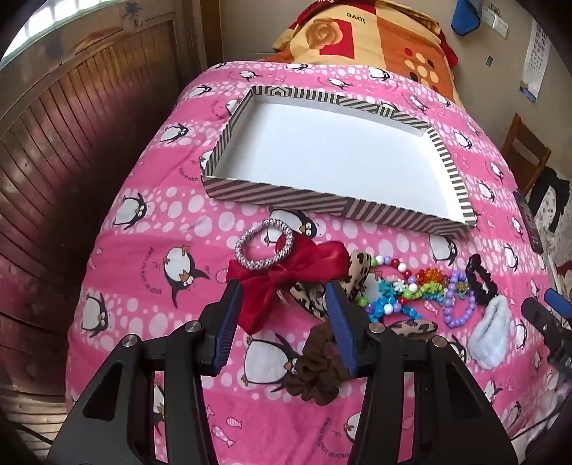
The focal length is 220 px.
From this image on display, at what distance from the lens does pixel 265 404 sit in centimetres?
14.2

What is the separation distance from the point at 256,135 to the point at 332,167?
11.7 cm

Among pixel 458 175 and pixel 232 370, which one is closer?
pixel 232 370

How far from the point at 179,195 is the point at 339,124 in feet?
0.858

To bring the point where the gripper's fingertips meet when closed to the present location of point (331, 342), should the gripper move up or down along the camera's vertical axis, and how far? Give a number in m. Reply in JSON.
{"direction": "down", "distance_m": 0.049}

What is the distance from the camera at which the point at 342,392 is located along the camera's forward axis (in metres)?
0.148

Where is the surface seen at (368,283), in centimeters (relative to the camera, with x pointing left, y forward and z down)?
(-8.2, 19.8, 4.7)

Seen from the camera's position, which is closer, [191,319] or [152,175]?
[191,319]

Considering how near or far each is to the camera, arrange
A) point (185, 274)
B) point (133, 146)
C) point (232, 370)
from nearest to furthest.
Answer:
1. point (232, 370)
2. point (185, 274)
3. point (133, 146)

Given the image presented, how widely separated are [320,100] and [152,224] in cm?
31.7

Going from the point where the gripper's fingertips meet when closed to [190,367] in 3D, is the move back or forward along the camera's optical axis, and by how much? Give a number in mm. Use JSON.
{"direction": "back", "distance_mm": 73}

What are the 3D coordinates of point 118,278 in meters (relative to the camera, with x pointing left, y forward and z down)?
(0.174, 0.183, 0.047)

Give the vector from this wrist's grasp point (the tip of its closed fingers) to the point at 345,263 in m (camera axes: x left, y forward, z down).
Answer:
(-0.048, 0.034, -0.012)

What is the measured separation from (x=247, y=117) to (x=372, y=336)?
0.331 meters

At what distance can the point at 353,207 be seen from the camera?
0.689ft

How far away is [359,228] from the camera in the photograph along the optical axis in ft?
0.746

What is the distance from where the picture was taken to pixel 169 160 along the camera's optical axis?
0.256 m

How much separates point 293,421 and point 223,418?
59 mm

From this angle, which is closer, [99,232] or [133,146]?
[99,232]

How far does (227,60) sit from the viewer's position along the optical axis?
0.616m

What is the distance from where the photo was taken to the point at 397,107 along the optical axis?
1.142ft

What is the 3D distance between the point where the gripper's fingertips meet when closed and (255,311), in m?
0.040

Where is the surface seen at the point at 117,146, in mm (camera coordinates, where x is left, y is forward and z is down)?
(350, 343, -185)

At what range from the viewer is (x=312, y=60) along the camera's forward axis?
0.427 m

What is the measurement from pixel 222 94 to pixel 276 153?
0.622ft

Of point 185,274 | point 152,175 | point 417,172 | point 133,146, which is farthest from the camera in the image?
point 133,146

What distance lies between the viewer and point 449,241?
0.742 ft
